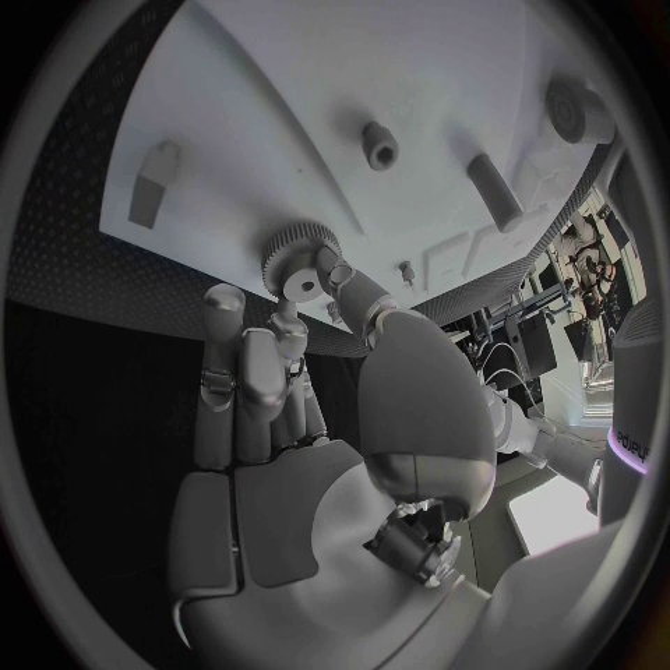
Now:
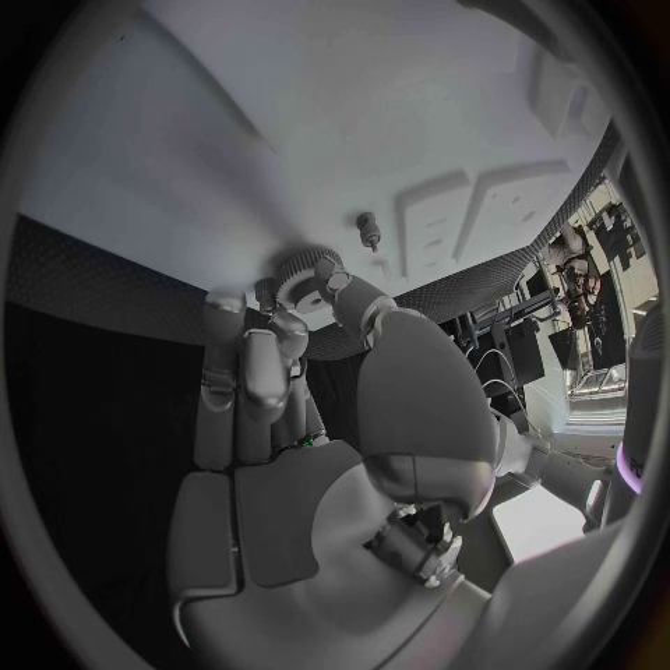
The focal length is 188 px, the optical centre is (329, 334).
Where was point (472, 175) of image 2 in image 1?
[471, 233]
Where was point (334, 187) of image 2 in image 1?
[390, 253]
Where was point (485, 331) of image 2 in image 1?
[498, 326]
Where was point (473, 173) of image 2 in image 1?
[472, 232]
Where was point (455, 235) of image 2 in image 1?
[462, 264]
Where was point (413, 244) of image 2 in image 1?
[433, 274]
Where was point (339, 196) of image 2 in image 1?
[392, 256]
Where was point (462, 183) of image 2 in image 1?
[465, 239]
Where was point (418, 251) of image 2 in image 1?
[436, 277]
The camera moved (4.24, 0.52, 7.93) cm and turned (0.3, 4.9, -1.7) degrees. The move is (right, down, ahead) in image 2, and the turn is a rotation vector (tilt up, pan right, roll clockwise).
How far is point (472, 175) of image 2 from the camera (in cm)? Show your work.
In image 1: (471, 233)
Lens distortion: too large to triangulate
Depth ≈ 8.6 cm
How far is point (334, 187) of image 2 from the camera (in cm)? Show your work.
In image 1: (390, 253)
Lens distortion: too large to triangulate
Depth ≈ 9.1 cm
